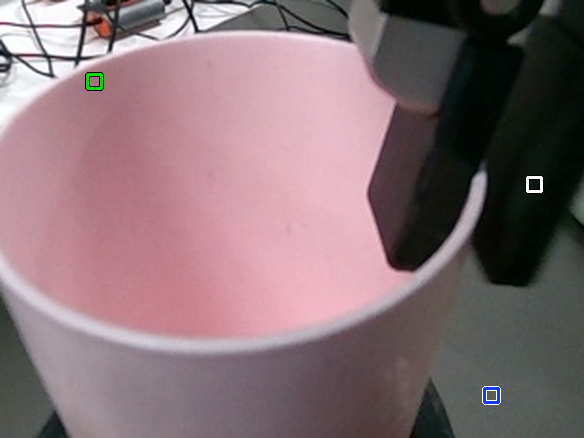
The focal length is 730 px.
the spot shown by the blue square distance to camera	23.8 in
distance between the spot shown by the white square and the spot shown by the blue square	20.9 in
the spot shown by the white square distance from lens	4.3 in
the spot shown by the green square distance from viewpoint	4.9 in
